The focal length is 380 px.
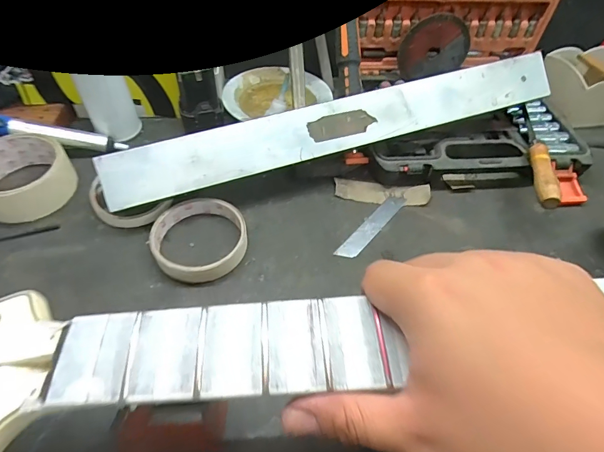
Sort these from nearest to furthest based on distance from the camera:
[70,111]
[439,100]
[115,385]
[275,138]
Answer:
[115,385] → [275,138] → [439,100] → [70,111]

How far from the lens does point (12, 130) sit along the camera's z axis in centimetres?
38.1

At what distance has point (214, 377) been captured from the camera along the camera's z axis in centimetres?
17.9

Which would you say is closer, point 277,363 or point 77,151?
point 277,363

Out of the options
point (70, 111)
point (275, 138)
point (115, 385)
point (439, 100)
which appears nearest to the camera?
point (115, 385)

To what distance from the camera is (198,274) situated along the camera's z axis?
31.9 centimetres

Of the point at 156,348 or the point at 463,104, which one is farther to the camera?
the point at 463,104

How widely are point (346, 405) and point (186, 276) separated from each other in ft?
0.626

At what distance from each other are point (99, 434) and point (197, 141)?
241 millimetres

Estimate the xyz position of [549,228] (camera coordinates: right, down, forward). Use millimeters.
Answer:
(254, 2, 392)

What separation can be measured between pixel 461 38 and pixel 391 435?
0.476 meters

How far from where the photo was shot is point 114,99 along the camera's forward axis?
0.407 metres

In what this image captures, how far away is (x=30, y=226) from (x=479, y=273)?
0.382 meters

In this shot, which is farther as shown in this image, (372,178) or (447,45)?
(447,45)

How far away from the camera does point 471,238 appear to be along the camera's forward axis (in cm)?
37.5

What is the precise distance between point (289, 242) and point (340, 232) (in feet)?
0.167

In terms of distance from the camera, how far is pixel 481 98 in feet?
1.367

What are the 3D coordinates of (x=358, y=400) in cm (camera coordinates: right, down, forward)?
(2.5, 7.8, 17.0)

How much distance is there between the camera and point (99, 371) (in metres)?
0.180

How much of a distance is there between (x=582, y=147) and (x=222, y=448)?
471 mm

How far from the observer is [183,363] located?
0.183m

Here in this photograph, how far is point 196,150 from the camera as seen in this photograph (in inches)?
13.92

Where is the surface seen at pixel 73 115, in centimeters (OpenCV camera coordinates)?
(-27.2, -13.2, 45.4)
